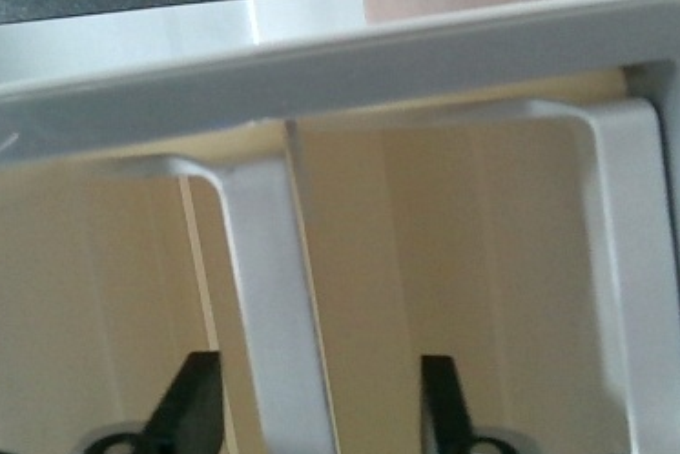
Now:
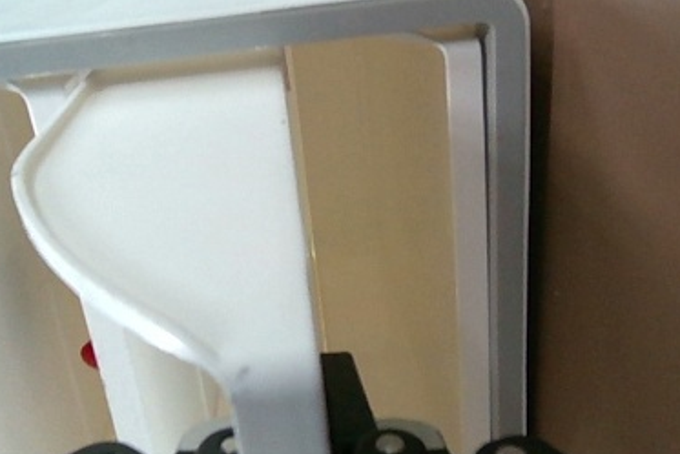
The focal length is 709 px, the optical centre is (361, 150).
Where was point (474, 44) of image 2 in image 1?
[643, 107]
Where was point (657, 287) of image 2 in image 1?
out of view
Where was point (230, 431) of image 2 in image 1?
on the gripper
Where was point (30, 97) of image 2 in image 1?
out of view
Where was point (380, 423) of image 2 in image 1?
on the gripper
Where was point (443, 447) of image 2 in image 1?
on the gripper
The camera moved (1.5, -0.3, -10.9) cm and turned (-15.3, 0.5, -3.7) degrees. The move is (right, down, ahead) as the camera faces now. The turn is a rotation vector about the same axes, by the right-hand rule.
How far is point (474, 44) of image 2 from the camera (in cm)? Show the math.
In image 1: (643, 107)
Lens distortion: small
Without the rotation = (643, 107) rotated by (15.3, -0.5, 3.7) degrees = (658, -71)
Disparity in x = 658 − 474 = 184 px
Pixels from centre = 658 − 361 = 297 px
Depth = (focal length × move right − pixels from centre × move ahead) ÷ disparity = (709 × 1.5 − 297 × (-10.9)) ÷ 184 = (1063.5 − (-3237.3)) ÷ 184 = 4300.8 ÷ 184 = 23.4 cm
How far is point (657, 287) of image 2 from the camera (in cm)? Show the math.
In image 1: out of view, so can't triangulate
Depth ≈ 17.2 cm
